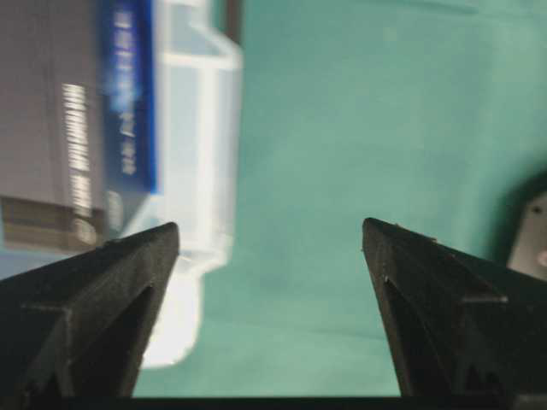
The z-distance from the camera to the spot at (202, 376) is 17.7 inches.
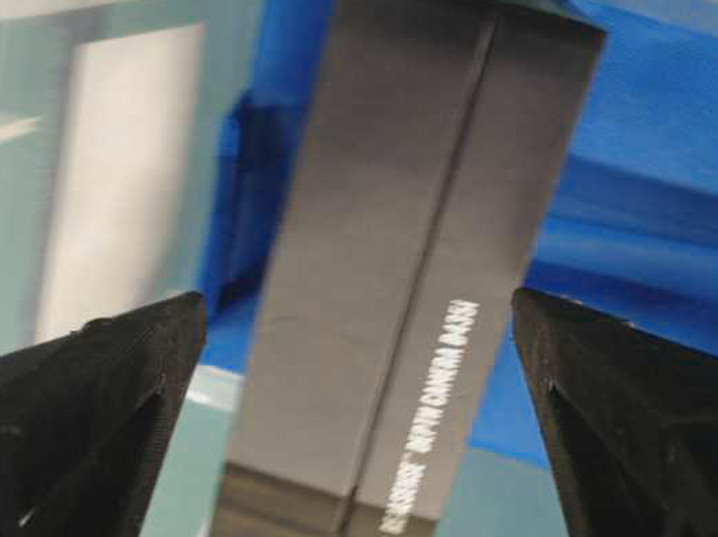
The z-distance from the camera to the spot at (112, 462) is 5.0 inches.
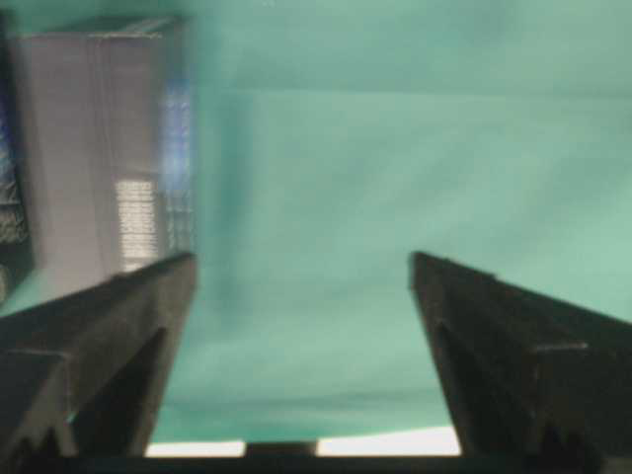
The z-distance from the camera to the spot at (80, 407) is 3.8 inches.
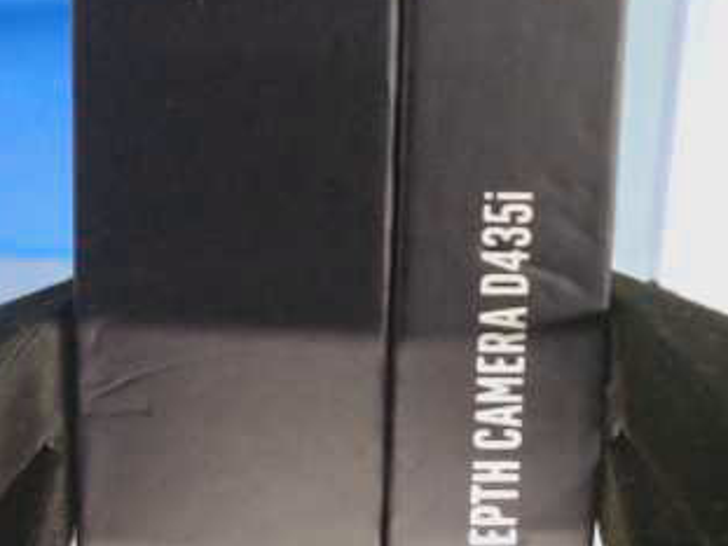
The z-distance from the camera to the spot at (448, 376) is 5.5 inches.
